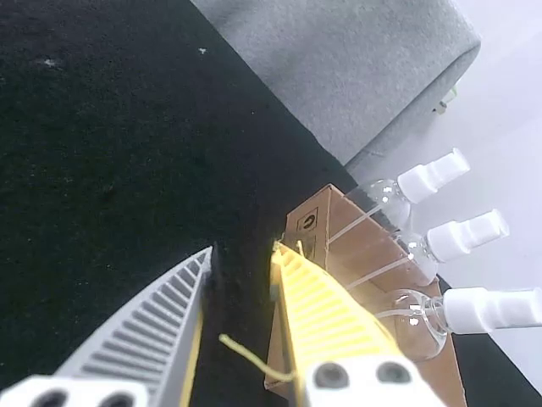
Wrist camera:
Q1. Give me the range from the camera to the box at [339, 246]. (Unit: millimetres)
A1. Roughly 327 mm from the viewpoint.

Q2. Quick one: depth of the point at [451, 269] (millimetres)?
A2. About 1269 mm.

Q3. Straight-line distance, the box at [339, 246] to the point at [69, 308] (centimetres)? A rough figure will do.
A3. Just about 21 cm.

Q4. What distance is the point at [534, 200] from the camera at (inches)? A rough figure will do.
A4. 46 in, roughly.

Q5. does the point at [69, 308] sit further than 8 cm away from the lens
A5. Yes

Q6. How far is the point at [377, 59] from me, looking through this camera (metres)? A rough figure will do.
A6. I'd say 0.59 m.

